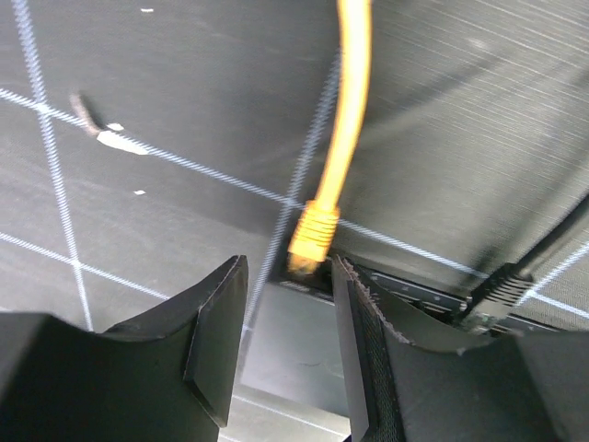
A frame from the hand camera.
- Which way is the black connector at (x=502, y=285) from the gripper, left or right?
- Hmm, right.
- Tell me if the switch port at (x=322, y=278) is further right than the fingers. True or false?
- true
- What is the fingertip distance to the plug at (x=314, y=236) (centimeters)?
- roughly 2.2 centimeters
